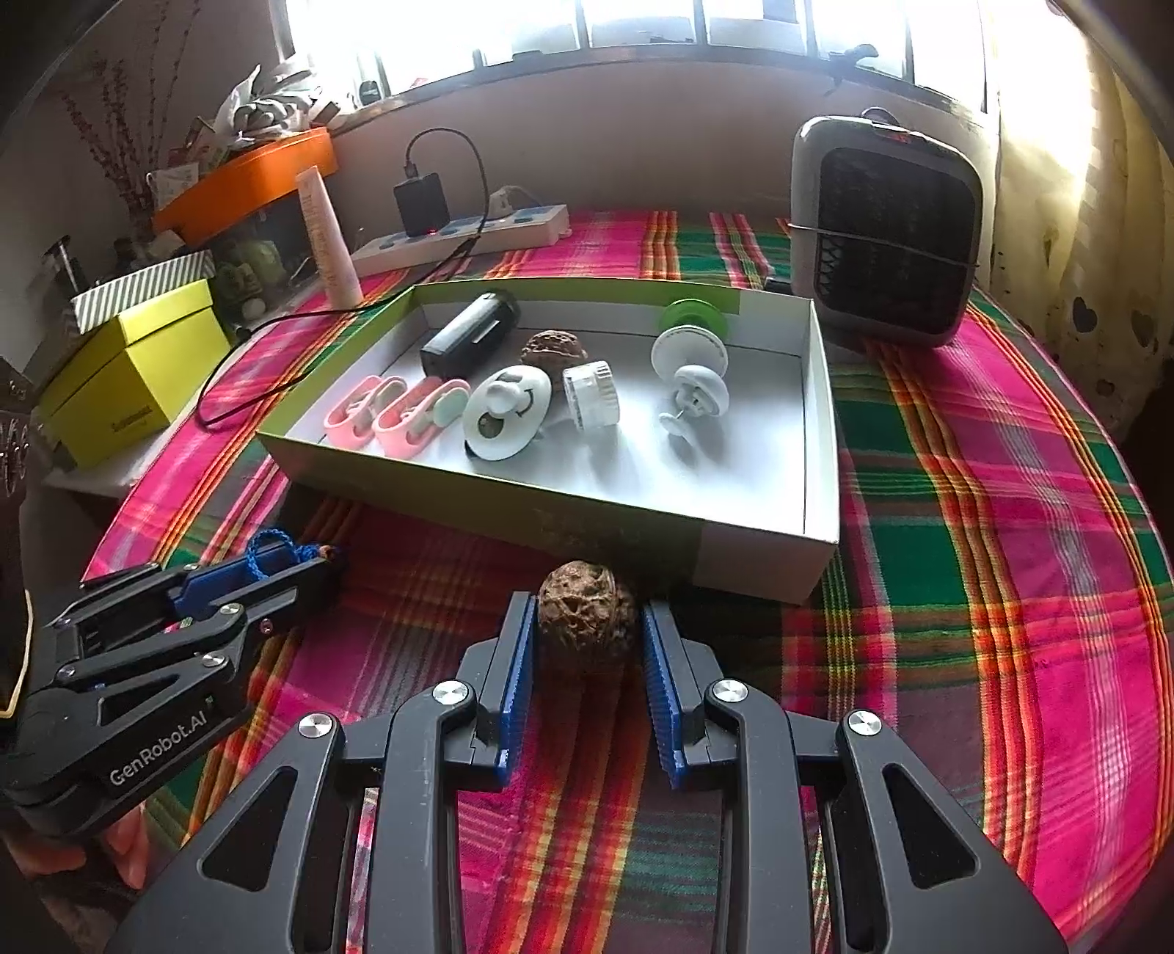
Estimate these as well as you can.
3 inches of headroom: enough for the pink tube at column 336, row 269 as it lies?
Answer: No.
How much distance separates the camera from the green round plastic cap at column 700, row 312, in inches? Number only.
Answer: 7.7
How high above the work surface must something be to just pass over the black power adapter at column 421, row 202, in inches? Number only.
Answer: 3.5
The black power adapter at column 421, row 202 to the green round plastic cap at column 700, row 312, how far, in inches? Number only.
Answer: 14.3
